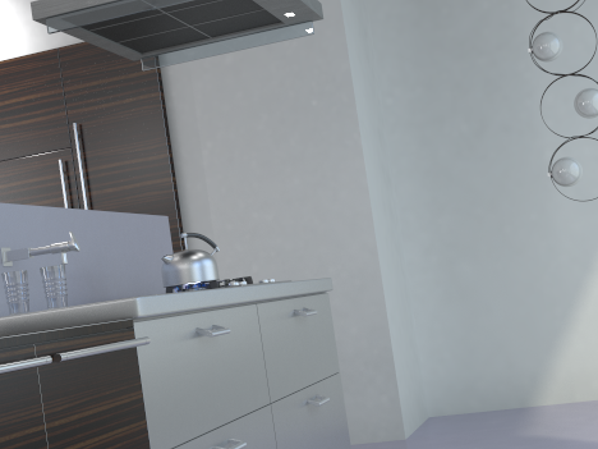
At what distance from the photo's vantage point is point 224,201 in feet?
21.1

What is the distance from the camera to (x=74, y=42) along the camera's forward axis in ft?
22.0

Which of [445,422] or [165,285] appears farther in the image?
[445,422]

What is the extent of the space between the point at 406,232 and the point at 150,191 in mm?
1632

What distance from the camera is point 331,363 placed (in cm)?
489

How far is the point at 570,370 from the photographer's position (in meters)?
6.77

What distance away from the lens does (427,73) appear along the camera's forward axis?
7026 millimetres

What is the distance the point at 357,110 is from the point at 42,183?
192 centimetres

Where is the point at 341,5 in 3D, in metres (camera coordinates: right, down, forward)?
(0.23, -1.20, 6.30)

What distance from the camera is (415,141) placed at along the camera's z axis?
7.04 meters

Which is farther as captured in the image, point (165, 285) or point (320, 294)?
point (320, 294)

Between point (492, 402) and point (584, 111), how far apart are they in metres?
1.87

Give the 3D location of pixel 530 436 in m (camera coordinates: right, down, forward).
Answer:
(1.14, 1.05, 5.65)

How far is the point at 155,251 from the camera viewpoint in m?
5.02

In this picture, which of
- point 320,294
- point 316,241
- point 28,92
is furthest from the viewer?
point 28,92

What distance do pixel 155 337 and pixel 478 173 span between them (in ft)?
13.8

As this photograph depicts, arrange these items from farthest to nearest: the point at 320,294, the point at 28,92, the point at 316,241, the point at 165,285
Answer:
the point at 28,92 > the point at 316,241 > the point at 320,294 > the point at 165,285

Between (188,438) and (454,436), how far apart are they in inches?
122

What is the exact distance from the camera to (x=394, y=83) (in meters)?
7.08

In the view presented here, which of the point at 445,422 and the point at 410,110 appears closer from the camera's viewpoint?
the point at 445,422

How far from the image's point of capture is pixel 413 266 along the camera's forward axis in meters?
7.02

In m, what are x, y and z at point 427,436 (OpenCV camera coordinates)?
(0.69, 1.14, 6.14)

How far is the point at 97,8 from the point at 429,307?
344cm
